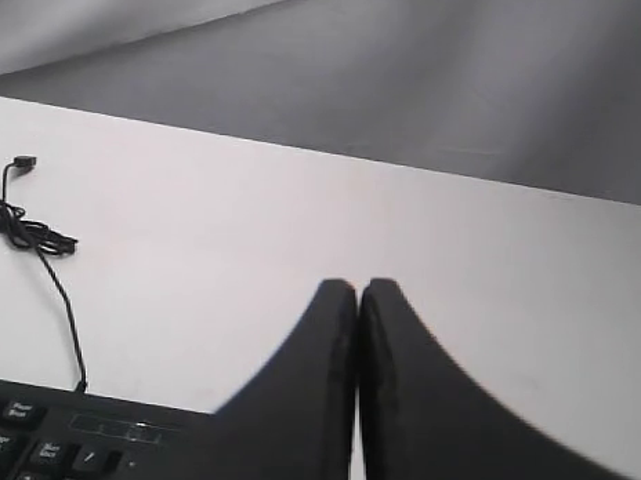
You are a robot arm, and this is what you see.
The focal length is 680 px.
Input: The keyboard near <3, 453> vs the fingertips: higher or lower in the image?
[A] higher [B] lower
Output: [B]
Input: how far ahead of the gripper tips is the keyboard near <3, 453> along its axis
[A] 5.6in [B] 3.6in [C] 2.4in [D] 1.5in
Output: [A]
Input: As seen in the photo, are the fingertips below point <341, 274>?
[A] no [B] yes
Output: [B]
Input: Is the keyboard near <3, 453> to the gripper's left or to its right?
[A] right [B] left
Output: [B]
